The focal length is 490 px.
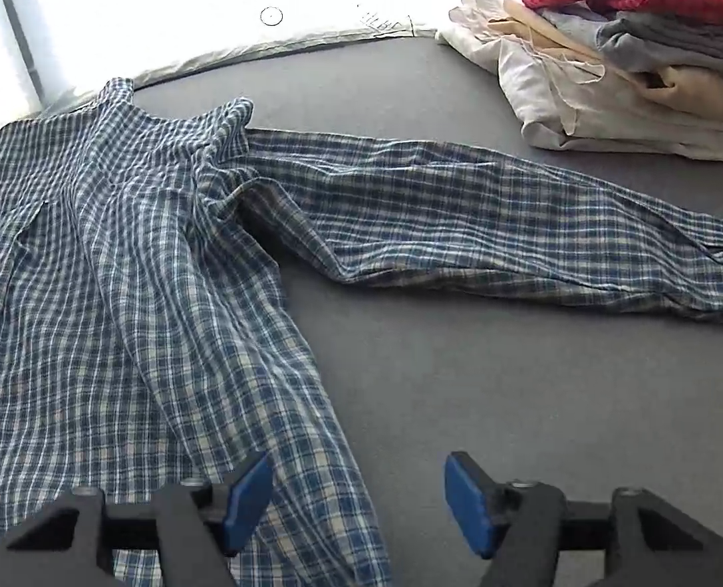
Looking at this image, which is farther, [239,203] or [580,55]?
[580,55]

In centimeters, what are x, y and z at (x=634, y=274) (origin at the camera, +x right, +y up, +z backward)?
(16.0, 1.4, -26.1)

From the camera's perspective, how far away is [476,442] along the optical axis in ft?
0.718

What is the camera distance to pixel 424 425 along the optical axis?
228mm

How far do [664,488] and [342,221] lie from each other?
250mm

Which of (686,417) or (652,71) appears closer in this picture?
(686,417)

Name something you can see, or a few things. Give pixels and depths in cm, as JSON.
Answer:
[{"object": "grey table", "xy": [584, 409], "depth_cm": 22.4}, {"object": "blue-and-white plaid shirt", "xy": [40, 302], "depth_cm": 29.7}]

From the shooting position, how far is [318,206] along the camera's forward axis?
1.098ft

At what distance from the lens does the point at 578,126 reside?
349 millimetres

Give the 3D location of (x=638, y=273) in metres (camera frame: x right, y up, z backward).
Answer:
(0.163, 0.015, -0.259)

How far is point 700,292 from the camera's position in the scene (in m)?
0.250

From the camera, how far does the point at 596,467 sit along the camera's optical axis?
202 mm

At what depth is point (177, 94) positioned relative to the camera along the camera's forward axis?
0.532m

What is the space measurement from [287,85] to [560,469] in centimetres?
46.5

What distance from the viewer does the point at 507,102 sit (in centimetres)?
44.3

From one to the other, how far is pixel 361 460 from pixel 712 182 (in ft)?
1.248

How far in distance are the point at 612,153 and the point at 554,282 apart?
194mm

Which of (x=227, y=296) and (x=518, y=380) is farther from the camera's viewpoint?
(x=227, y=296)
